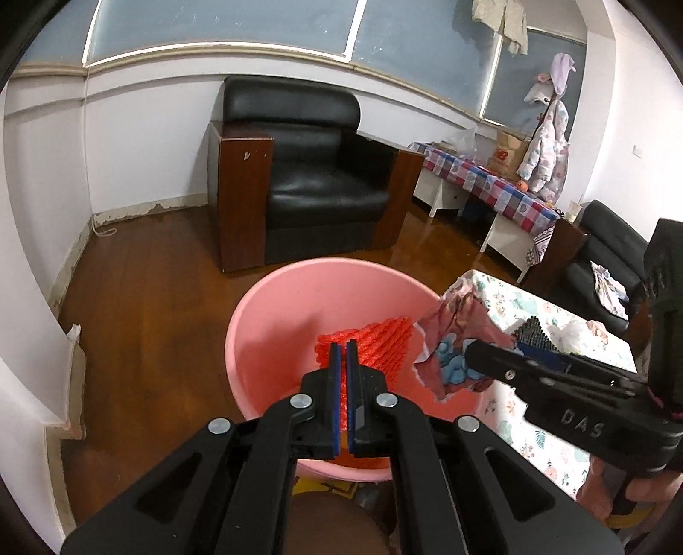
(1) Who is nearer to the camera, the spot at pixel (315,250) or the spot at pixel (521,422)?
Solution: It looks like the spot at pixel (521,422) is nearer.
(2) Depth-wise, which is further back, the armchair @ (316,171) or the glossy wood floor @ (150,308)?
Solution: The armchair, I'd say.
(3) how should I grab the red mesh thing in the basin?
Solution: Pinch a raised fold of it and lift straight up so it clears the basin's rim.
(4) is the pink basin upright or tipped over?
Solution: It's upright, with its open side facing up.
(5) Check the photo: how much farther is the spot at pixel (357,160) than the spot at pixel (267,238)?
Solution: Roughly 10.5in.
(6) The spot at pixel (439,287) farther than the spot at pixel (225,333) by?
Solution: Close to 18.0in.
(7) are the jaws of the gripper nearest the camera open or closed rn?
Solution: They're closed or very nearly so, with the two fingertips right next to each other.
